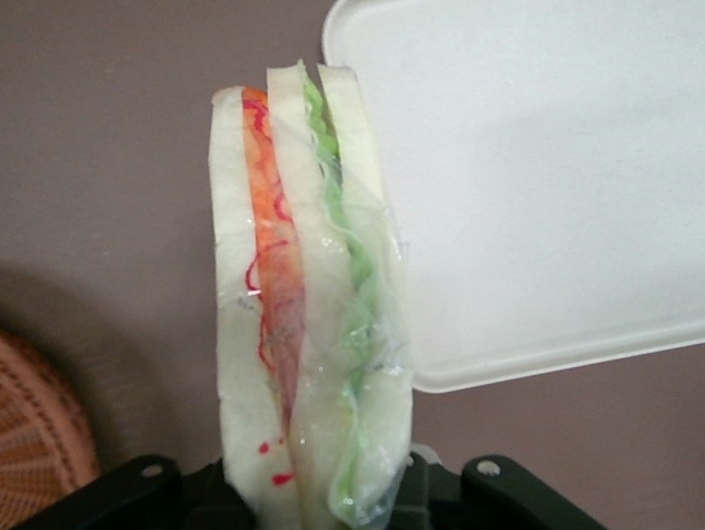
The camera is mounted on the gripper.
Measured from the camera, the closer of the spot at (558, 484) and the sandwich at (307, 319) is the sandwich at (307, 319).
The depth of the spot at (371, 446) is 106 mm.
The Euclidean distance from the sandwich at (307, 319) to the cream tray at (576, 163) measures 271 mm.
